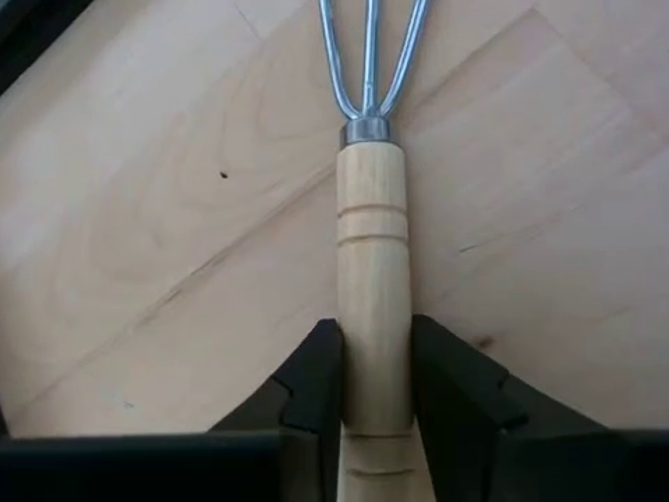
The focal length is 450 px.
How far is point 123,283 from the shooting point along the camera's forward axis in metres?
0.14

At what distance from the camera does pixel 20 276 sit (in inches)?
6.03

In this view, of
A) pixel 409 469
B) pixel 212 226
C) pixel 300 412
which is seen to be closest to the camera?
pixel 300 412

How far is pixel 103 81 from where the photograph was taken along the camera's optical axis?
0.15 meters

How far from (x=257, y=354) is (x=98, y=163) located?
87mm

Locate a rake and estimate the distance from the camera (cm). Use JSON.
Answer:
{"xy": [374, 279], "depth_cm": 9.6}

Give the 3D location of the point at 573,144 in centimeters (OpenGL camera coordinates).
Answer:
(5.5, 2.5, -10.5)

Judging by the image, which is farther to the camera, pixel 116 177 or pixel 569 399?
pixel 116 177

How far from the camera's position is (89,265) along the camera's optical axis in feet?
0.47

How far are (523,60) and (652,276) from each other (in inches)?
2.29

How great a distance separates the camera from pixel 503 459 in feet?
0.18

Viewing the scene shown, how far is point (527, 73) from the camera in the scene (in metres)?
0.11

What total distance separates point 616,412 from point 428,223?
0.06 metres

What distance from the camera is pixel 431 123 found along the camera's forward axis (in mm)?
116

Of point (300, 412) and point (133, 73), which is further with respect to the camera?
point (133, 73)

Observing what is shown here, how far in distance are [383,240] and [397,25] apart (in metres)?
0.06

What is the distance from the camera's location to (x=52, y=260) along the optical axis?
0.15 meters

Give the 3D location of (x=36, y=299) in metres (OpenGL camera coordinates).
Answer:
(-0.101, -0.016, -0.150)
